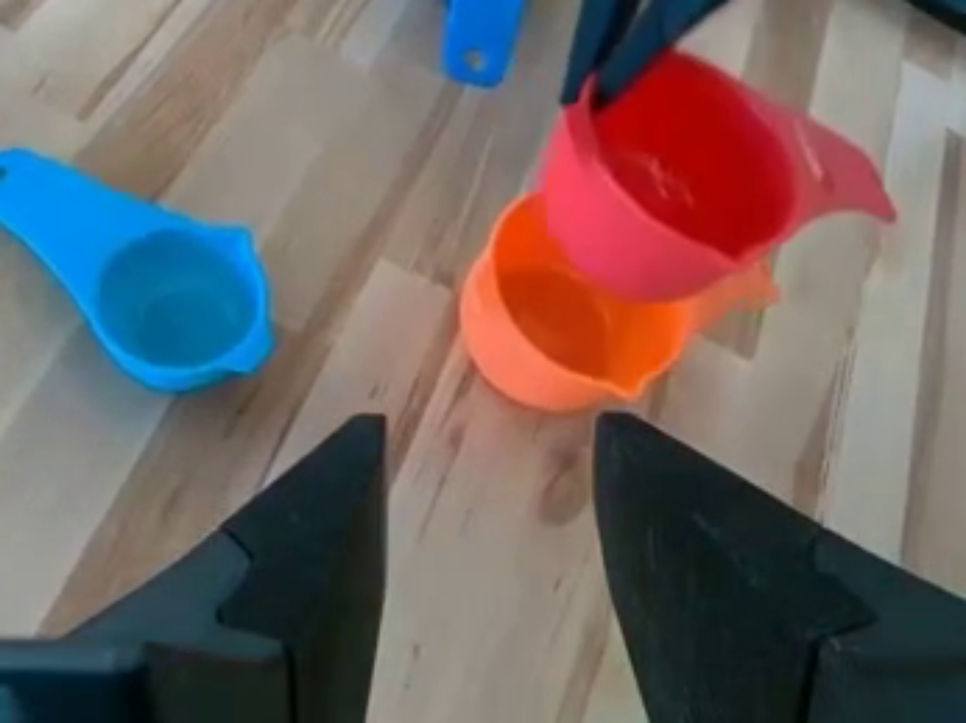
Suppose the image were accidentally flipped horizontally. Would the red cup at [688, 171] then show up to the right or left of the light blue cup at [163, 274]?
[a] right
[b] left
b

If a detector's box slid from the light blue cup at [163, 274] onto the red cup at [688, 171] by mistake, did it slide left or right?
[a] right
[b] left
a

